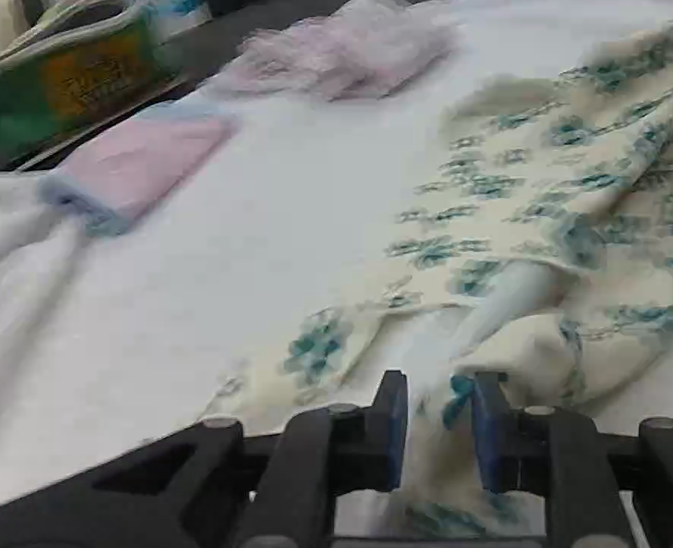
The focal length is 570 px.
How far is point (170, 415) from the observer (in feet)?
0.909

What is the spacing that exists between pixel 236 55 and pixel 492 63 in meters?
0.439

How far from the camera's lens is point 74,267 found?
1.323ft

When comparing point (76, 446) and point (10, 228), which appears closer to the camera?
point (76, 446)

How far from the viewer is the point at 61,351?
0.339m

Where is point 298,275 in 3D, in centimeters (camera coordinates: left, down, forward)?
(2.3, 0.1, 34.3)

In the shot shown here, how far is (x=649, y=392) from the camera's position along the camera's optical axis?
0.212 meters

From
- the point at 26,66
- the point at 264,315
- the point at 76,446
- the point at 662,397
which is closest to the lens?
the point at 662,397

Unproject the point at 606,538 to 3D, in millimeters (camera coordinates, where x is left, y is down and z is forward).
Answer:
(-32, 33, 58)

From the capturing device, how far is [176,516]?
68 millimetres

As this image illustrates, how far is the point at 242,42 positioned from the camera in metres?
0.898

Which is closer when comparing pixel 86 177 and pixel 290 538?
pixel 290 538

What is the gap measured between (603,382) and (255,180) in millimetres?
328

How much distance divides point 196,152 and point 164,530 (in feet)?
1.513

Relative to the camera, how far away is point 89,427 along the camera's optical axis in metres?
0.282

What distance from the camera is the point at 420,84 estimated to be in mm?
541

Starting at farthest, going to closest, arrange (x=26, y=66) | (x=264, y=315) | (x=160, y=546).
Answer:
(x=26, y=66), (x=264, y=315), (x=160, y=546)

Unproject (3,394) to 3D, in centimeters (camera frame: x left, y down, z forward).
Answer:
(21.0, 7.4, 30.2)

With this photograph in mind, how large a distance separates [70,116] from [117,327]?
15.92 inches

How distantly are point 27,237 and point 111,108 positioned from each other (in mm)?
287

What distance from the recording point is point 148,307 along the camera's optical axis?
35.5 centimetres

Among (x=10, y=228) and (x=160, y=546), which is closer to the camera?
(x=160, y=546)

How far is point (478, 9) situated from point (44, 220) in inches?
25.56
